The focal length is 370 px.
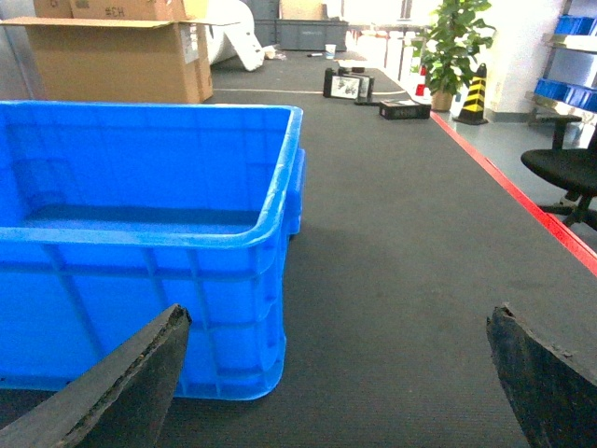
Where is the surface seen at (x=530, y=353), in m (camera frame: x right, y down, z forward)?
(0.051, 0.028, 0.084)

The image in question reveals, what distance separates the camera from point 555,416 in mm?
77

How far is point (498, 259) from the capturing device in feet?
1.641

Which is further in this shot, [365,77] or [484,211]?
[365,77]

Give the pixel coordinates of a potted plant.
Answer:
(452, 42)

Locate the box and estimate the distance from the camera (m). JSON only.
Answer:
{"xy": [141, 262], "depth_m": 0.239}

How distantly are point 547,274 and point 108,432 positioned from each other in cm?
53.1

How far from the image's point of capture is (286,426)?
30.3cm

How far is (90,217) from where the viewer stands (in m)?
0.556

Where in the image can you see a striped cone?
(476,93)

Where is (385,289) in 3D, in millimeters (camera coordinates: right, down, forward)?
(95, 69, 443)

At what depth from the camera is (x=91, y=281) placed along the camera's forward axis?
0.817ft

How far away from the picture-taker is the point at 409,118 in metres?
1.102

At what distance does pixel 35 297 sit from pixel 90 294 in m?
0.040

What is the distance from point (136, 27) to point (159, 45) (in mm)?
101

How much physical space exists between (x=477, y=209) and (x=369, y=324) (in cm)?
34.7

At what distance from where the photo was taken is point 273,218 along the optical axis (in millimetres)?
247

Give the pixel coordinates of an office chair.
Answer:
[564, 172]

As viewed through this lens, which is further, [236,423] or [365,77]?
[365,77]

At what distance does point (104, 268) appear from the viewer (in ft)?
0.799

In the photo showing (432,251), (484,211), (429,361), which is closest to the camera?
(429,361)
